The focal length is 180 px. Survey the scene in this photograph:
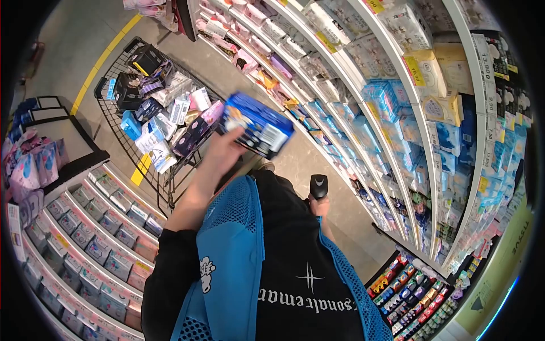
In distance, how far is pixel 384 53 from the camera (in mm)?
358

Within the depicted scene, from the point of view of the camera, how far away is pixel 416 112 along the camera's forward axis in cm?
36.9

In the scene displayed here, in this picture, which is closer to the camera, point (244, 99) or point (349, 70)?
point (244, 99)

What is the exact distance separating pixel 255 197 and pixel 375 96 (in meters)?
0.517

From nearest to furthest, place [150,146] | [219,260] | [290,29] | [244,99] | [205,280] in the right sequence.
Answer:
[205,280]
[219,260]
[244,99]
[290,29]
[150,146]

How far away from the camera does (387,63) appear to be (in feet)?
1.253

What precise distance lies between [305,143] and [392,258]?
3.734 meters

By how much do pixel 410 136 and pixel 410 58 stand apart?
1.090 feet

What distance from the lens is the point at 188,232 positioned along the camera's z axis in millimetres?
333

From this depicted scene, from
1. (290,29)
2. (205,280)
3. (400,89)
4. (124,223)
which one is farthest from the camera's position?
(124,223)

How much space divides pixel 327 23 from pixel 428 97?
0.359 m

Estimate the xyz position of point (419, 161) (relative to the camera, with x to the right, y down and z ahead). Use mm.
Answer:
(734, -35, 635)

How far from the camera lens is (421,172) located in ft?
1.970

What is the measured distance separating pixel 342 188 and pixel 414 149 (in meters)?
1.282

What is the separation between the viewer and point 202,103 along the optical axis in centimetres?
59.5

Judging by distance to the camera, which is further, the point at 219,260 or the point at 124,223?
the point at 124,223

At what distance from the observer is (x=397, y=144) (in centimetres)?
59.3

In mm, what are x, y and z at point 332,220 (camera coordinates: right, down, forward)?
(766, 641, 2022)

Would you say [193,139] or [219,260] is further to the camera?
[193,139]

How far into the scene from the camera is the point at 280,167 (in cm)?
155.7

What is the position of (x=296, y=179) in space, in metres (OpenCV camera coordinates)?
(0.243, 0.102, 1.657)

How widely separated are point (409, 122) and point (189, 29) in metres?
1.466

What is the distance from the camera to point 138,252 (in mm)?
782
